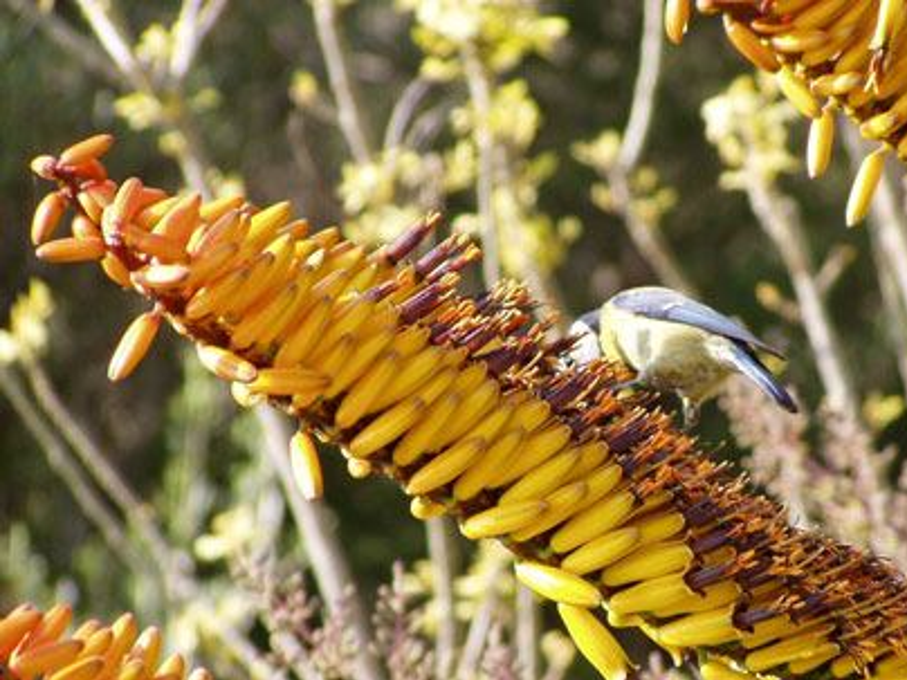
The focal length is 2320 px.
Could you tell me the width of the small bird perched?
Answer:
1.6 in
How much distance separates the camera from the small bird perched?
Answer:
39.6 in
